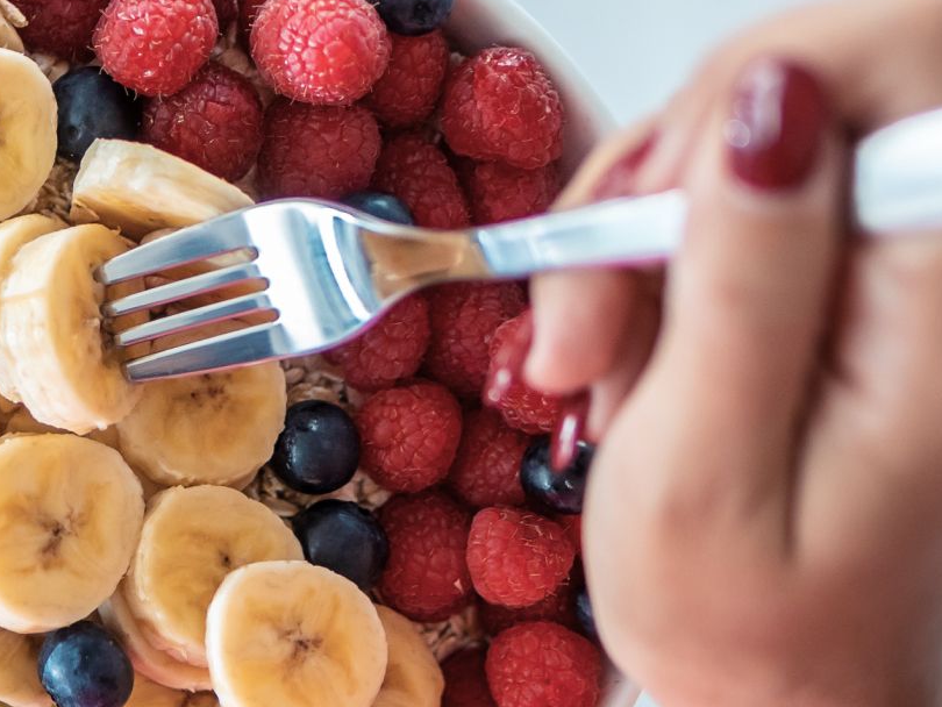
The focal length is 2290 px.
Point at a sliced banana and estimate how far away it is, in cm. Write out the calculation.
Position in the image: (63, 330)
Edges: (52, 233), (76, 433)
Span in the image = sqrt((76 - 52)**2 + (433 - 233)**2) = 201 px
Physical span ~ 3.0 cm
Distance = focal length * physical span / span in the image = 2290 * 3.0 / 201 = 34.2 cm
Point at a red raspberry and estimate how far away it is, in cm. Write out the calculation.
Position in the image: (319, 44)
Edges: (250, 27), (385, 58)
Span in the image = sqrt((385 - 250)**2 + (58 - 27)**2) = 139 px
Physical span ~ 2.2 cm
Distance = focal length * physical span / span in the image = 2290 * 2.2 / 139 = 36.2 cm
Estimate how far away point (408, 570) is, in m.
0.374
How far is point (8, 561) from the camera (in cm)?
34.5
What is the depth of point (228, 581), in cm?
35.3
